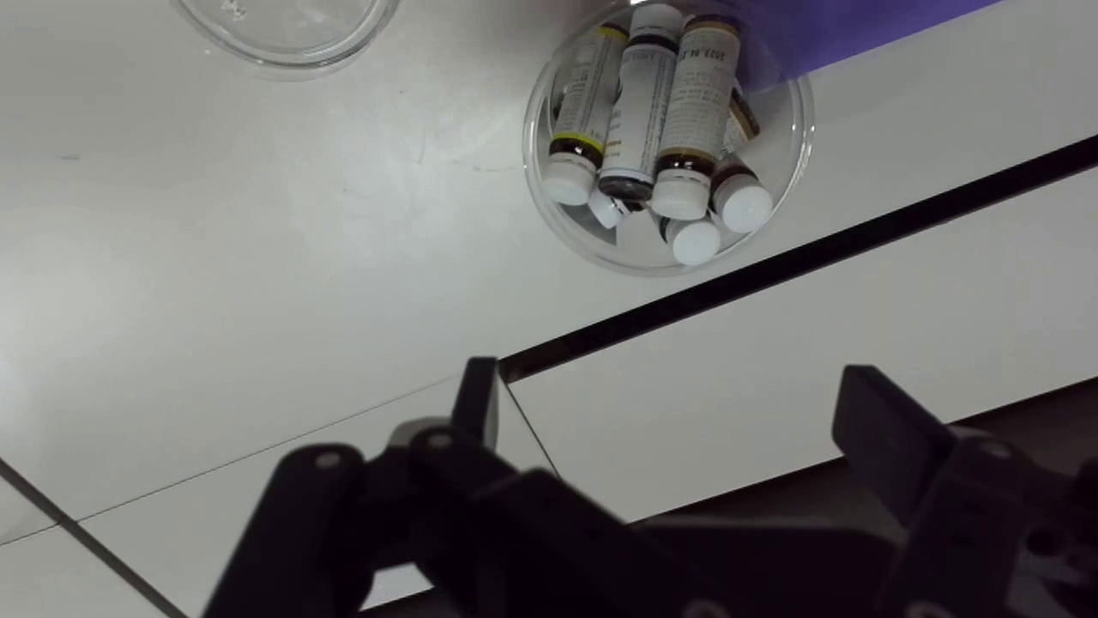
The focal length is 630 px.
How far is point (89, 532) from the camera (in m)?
0.468
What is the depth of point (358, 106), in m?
0.319
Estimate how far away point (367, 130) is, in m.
0.325
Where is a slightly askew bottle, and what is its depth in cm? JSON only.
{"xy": [577, 144], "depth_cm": 26.2}
